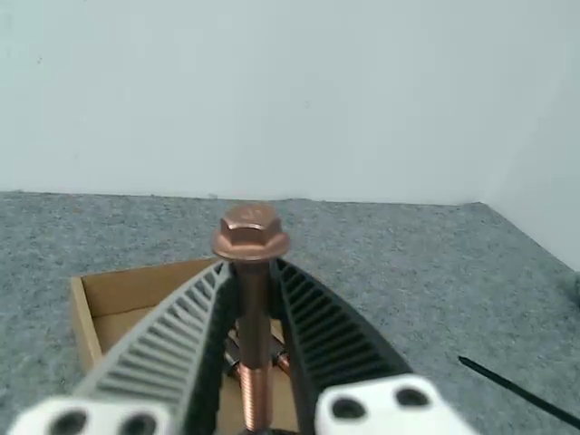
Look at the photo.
(1) What's the depth of the surface at (169, 35) in this frame?
A. 0.246 m B. 0.477 m
Solution: B
(2) What's the depth of the surface at (178, 331) in this frame?
A. 0.145 m B. 0.095 m
Solution: B
(3) What's the depth of the surface at (208, 342) in this frame?
A. 0.093 m B. 0.053 m C. 0.163 m
Solution: A
